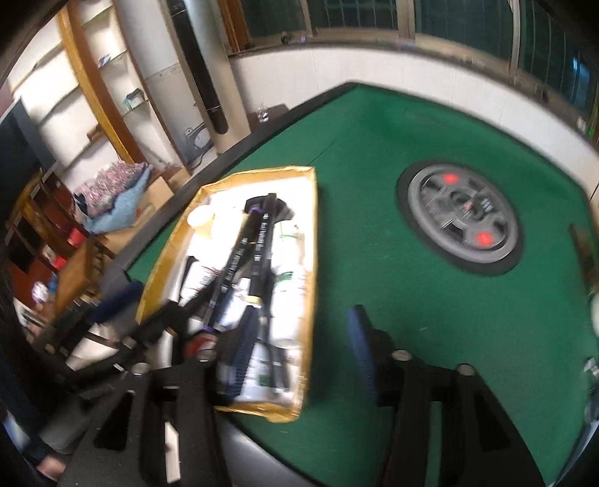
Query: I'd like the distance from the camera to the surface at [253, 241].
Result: Its depth is about 22.5 centimetres.
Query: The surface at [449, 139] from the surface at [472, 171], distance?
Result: Roughly 10.7 centimetres in a straight line.
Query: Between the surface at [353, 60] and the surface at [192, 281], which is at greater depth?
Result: I think the surface at [353, 60].
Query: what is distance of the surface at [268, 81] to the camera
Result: The surface at [268, 81] sits about 129.1 centimetres away.
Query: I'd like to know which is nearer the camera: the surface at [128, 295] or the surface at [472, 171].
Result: The surface at [128, 295], I think.
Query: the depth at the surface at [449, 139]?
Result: Looks like 34.7 centimetres.
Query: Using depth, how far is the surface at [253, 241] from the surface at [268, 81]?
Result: My estimate is 165.5 centimetres.
